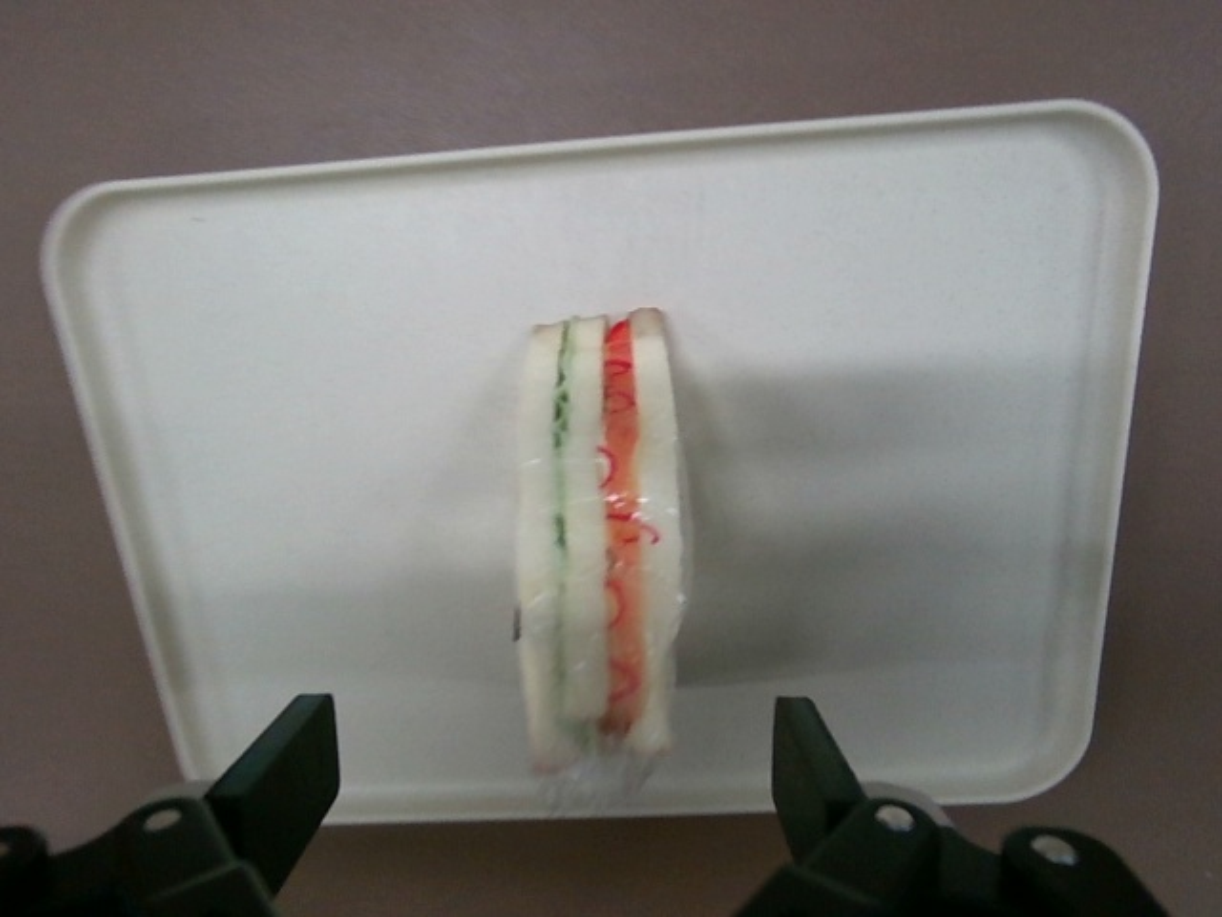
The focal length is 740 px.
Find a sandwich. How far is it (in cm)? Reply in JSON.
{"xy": [596, 545], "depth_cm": 19.7}
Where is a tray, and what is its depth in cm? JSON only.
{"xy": [289, 383], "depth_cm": 27.8}
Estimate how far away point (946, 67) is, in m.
0.239
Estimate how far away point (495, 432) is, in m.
0.279
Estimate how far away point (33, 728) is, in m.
0.328
